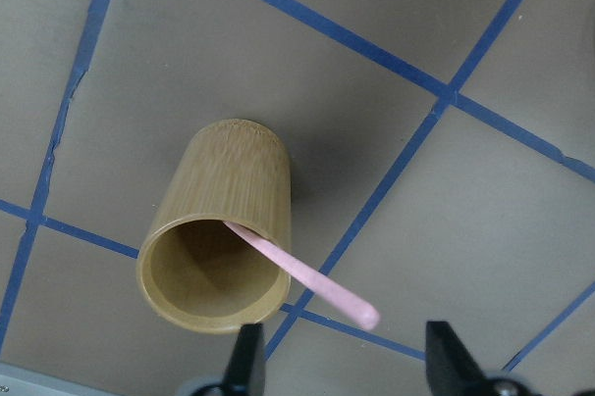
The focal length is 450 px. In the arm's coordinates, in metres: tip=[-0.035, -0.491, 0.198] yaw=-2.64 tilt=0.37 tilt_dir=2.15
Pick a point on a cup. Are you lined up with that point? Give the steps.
Cup: pixel (204, 279)
Spot straight below the gripper: (338, 299)
Error right in the picture ≈ -0.077 m
Error up in the picture ≈ -0.059 m (measured in the arm's xy plane; from this camera angle, the point appears above the landing spot)
Picture right, in the arm's axes = (cos(yaw), sin(yaw)) = (cos(-2.64), sin(-2.64)) = (-0.877, -0.481)
Picture up, in the arm's axes = (-sin(yaw), cos(yaw)) = (0.481, -0.877)
Move = error right × picture right + error up × picture up = -0.077 × (-0.877, -0.481) + (-0.059) × (0.481, -0.877) = (0.039, 0.089) m
New position = tip + move = (-0.035, -0.491) + (0.039, 0.089) = (0.004, -0.402) m
Length of the move = √(0.039² + 0.089²) = 0.097 m
Lined up (within 0.02 m)? 0.097 ≥ 0.02, so no
